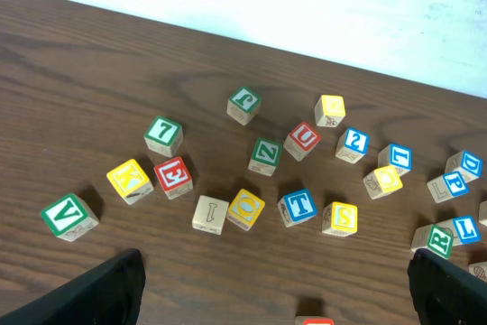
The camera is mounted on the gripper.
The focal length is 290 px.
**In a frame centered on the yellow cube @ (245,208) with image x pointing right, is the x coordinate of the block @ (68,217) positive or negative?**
negative

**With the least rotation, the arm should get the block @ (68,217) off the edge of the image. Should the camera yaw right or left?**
right

